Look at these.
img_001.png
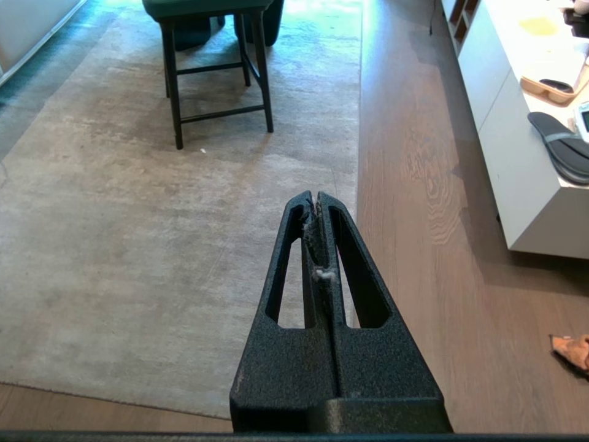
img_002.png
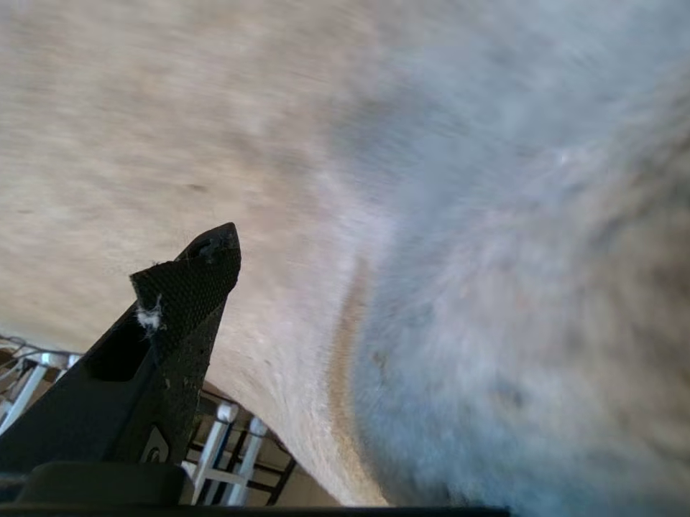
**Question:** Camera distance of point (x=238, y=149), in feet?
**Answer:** 0.5 feet

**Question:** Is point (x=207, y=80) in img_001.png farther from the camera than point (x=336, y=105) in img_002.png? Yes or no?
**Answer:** yes

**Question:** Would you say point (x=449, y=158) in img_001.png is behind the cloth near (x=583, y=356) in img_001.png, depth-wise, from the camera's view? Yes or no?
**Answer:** yes

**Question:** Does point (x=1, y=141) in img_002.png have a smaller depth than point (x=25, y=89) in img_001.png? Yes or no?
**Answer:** yes

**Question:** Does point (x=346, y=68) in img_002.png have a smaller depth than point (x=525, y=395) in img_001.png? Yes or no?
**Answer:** yes

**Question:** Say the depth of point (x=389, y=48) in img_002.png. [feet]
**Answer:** 0.3 feet

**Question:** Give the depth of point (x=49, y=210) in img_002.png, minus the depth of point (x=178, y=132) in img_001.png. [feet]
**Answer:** -4.4 feet

